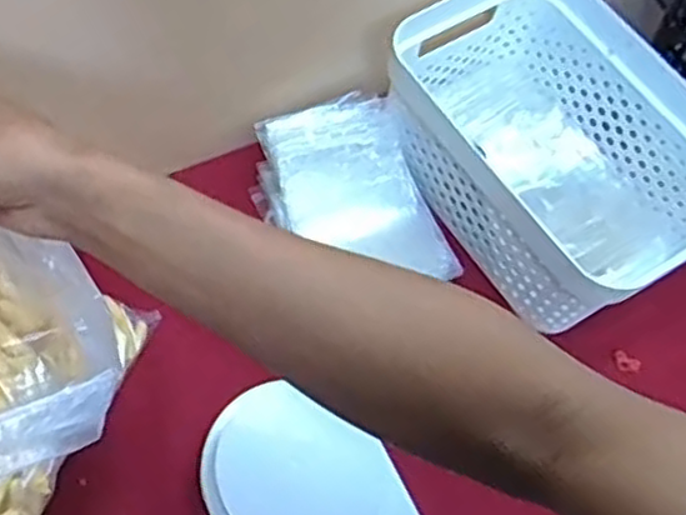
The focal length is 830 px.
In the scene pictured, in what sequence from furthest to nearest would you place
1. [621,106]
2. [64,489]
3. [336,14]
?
[621,106] > [336,14] > [64,489]

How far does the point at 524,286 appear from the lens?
662mm

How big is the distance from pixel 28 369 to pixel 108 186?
0.466ft

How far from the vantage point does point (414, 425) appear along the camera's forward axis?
1.260 ft

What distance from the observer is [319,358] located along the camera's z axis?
379 mm

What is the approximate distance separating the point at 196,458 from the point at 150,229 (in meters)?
0.257

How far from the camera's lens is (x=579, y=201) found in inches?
27.60

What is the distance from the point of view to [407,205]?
67.5cm

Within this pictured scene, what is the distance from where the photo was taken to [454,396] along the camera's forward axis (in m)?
0.369

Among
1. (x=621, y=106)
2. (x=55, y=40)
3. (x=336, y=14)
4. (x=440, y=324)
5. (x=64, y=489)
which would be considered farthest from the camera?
(x=621, y=106)

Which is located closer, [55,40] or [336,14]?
[55,40]

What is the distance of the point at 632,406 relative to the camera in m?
0.362

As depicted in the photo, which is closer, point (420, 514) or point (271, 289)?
point (271, 289)

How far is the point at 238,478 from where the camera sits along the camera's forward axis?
55.1 centimetres

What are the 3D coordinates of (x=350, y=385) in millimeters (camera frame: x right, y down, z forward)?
(2, 58, 382)

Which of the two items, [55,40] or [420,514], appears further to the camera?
[420,514]

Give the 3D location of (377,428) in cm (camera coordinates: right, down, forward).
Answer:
(1.5, 8.0, 39.6)

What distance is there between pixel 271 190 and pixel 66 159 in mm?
331

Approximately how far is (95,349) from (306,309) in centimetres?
13.5

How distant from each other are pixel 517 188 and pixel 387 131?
0.119 meters

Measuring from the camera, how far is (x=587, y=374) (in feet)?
1.237

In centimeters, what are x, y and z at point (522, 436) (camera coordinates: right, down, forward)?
(7.4, 7.6, 36.4)

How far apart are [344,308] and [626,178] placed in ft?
1.439
